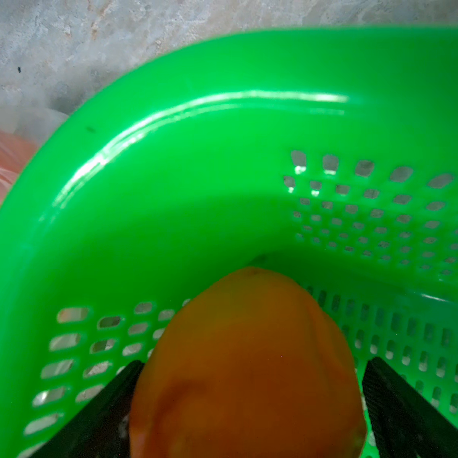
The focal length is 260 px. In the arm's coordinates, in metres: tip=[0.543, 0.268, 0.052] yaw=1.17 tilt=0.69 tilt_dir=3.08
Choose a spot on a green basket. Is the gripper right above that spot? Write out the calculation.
Green basket: at (389, 164)
Where the gripper would land: (270, 348)
Offset right in the picture ≈ 0.042 m
Offset up in the picture ≈ 0.056 m
Picture right, in the arm's axes = (cos(yaw), sin(yaw)) = (cos(1.17), sin(1.17)) = (0.390, 0.921)
Picture up, in the arm's axes = (-sin(yaw), cos(yaw)) = (-0.921, 0.390)
Move = offset right * picture right + offset up * picture up = 0.042 * (0.390, 0.921) + 0.056 * (-0.921, 0.390) = (-0.035, 0.061) m
Goal = tip + move = (0.543, 0.268) + (-0.035, 0.061) = (0.508, 0.329) m
Length of the move = sqrt((-0.035)^2 + 0.061^2) = 0.070 m
Lined up (within 0.02 m)? 0.070 >= 0.02, so no
